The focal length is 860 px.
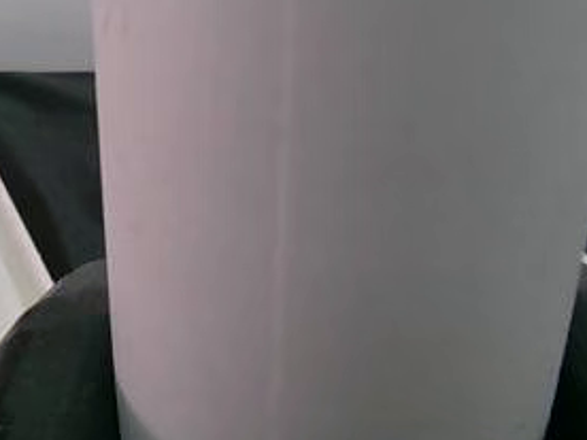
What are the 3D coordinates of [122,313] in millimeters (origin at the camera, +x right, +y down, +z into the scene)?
(-13, 7, 63)

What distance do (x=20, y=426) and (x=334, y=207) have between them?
0.027 metres

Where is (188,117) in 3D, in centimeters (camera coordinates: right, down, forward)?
(-0.7, -0.7, 5.4)

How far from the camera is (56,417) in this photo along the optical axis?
2.35 inches

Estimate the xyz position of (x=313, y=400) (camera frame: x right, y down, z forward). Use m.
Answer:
(0.001, 0.012, 0.056)

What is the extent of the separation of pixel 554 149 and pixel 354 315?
16 mm

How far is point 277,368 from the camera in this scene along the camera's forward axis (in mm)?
56

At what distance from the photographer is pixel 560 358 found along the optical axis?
0.211ft

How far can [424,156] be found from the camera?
5.3 centimetres

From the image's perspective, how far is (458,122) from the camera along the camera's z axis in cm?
5.3

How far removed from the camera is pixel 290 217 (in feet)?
0.177

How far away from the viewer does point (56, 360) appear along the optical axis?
64 millimetres

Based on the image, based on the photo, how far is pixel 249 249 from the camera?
55mm

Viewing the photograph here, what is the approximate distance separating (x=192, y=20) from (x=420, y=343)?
0.083 feet

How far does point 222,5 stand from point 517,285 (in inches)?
1.03

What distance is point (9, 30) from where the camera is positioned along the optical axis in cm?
44.9
